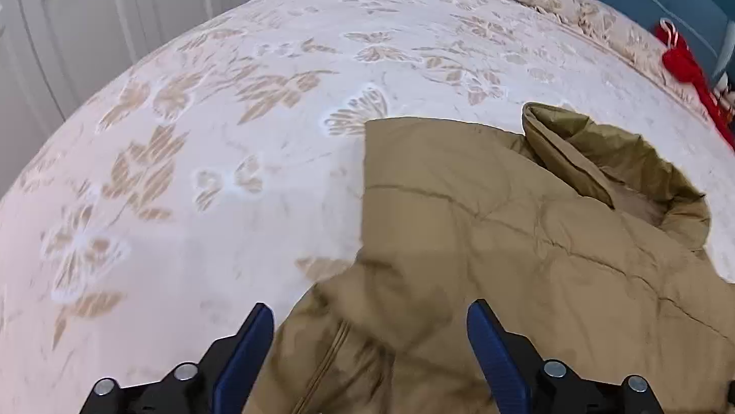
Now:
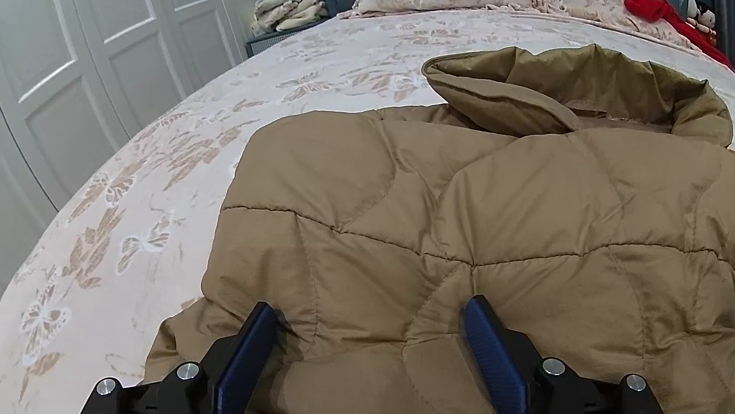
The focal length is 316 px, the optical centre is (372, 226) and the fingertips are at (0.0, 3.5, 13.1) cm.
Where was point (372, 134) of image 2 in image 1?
[490, 153]
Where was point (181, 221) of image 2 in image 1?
[276, 170]
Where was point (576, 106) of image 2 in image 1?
[607, 171]
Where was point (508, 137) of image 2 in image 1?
[574, 191]
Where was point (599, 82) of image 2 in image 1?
[630, 160]
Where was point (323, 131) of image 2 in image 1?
[453, 139]
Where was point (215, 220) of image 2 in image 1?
[329, 183]
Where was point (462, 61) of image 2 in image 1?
[549, 112]
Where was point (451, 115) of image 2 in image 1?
[526, 150]
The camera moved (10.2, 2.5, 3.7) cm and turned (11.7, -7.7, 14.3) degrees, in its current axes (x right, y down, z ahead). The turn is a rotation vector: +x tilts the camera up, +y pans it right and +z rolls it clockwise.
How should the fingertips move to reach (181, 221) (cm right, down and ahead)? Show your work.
Match in image 1: (276, 170)
Lens distortion: too large to triangulate
Depth by eye ≈ 21.2 cm
Right of the camera ≈ -14.8 cm
Down from the camera ≈ -0.4 cm
From the fingertips = (right, down, depth) - fingertips = (-14.8, -0.4, 21.2) - (0.0, 3.5, 13.1) = (-14.8, -3.9, 8.1) cm
Would the fingertips close on that exact spot? no
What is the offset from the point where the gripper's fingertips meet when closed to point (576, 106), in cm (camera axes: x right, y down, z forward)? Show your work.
Match in image 1: (607, 171)
Lens distortion: too large to triangulate
Depth by eye ≈ 19.9 cm
Right of the camera ≈ 16.3 cm
Down from the camera ≈ -9.5 cm
From the fingertips = (right, down, depth) - fingertips = (16.3, -9.5, 19.9) - (0.0, 3.5, 13.1) = (16.3, -13.0, 6.8) cm
Would the fingertips close on that exact spot? no
